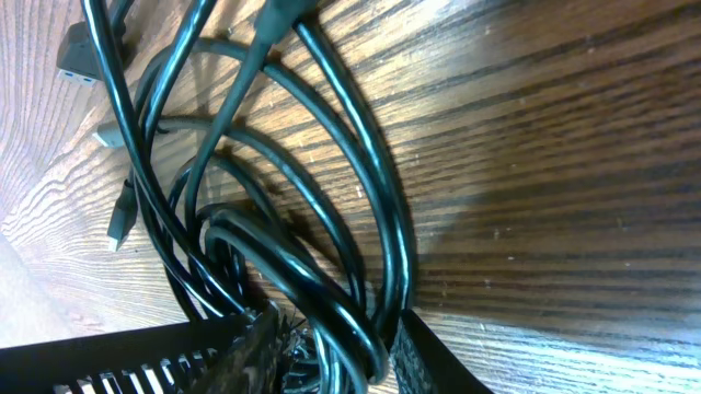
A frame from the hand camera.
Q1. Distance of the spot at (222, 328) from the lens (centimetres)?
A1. Approx. 12.5 cm

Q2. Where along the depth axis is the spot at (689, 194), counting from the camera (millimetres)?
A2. Approx. 56 mm

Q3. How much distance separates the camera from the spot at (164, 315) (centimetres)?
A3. Approx. 25.6 cm

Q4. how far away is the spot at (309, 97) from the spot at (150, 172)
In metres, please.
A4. Approx. 0.065 m

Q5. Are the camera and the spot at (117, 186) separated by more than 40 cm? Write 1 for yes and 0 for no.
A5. 0

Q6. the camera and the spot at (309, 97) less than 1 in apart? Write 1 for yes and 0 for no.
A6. 0

